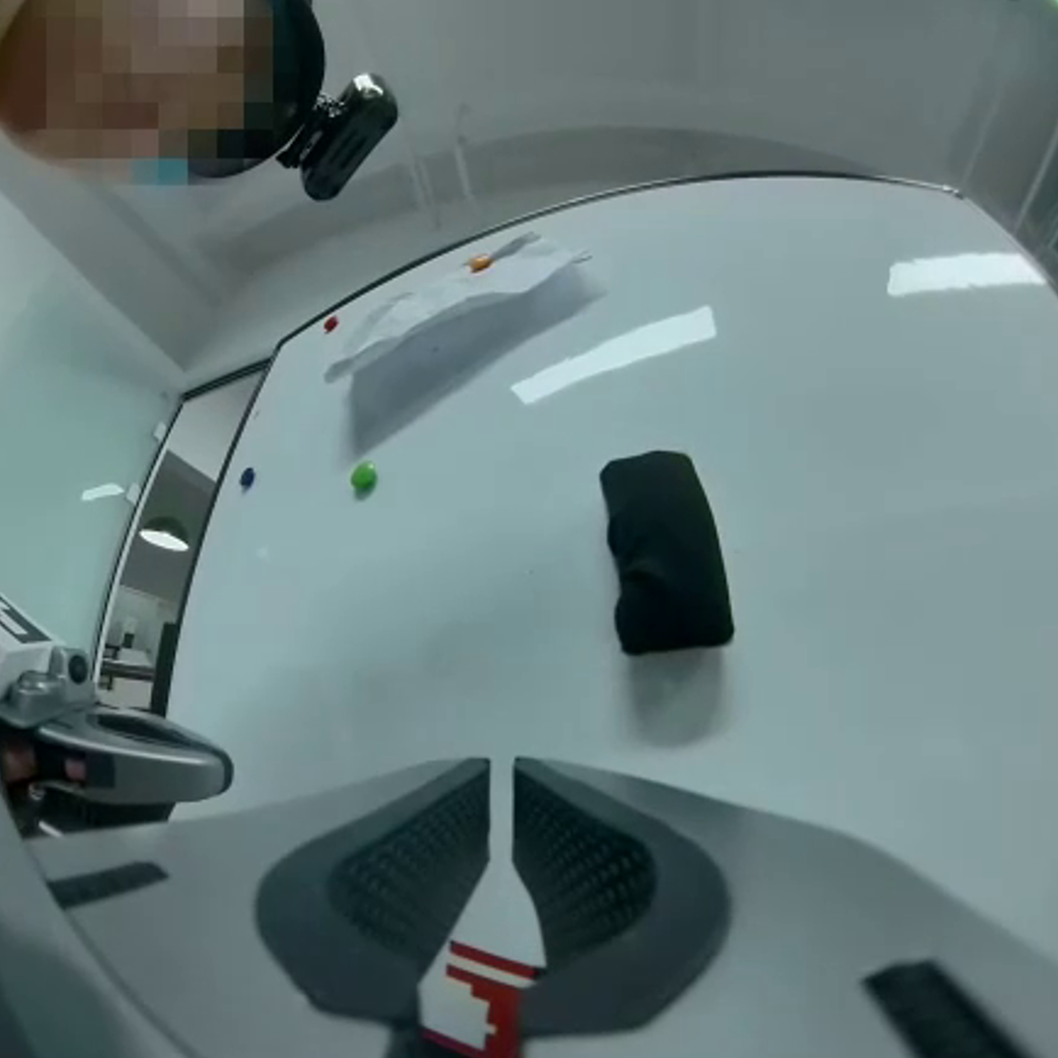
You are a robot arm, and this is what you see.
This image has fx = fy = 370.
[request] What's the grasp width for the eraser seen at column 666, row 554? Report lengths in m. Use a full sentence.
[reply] The real-world width of the eraser seen at column 666, row 554 is close to 0.056 meters.
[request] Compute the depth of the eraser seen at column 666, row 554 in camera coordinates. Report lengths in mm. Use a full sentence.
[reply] The z-distance from the camera to the eraser seen at column 666, row 554 is 173 millimeters.
